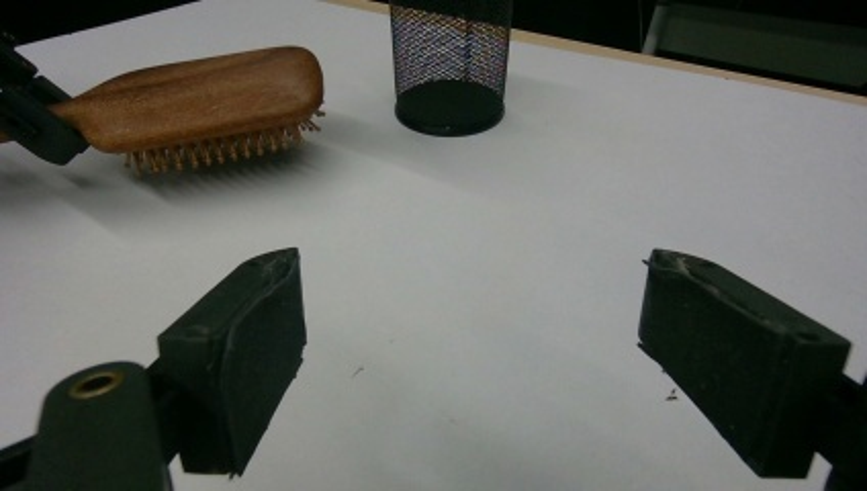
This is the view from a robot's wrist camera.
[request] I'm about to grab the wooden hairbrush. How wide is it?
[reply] about 6.4 cm
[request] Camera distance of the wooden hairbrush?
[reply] about 24.4 cm
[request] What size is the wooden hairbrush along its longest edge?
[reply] about 13.0 cm
